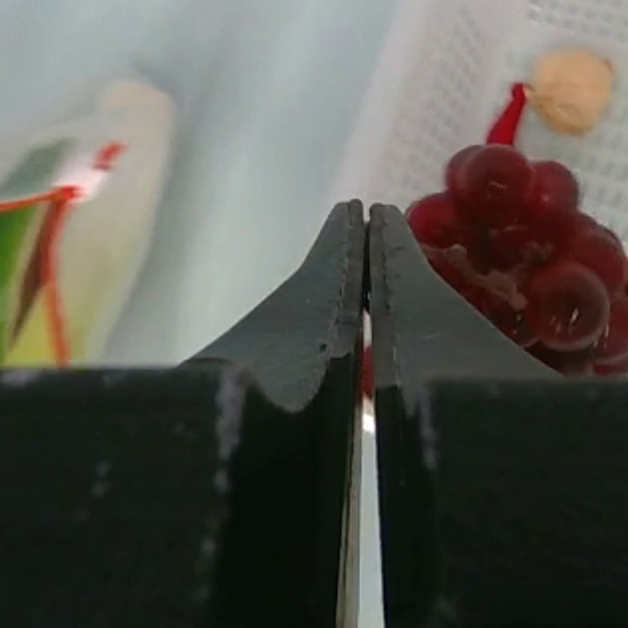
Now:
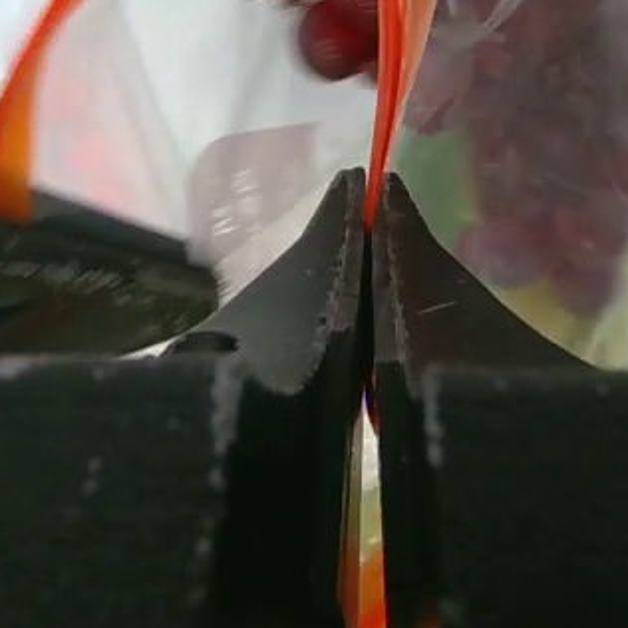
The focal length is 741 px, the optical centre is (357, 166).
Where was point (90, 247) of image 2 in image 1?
moved
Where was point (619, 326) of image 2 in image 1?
out of view
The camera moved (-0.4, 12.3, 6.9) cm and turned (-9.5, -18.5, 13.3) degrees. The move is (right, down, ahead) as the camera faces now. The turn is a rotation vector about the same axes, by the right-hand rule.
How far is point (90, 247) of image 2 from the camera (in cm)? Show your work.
Same point in image 1: it moved, so can't triangulate
Depth ≈ 13.6 cm
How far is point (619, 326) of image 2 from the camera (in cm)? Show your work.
Same point in image 1: out of view, so can't triangulate
Depth ≈ 37.1 cm
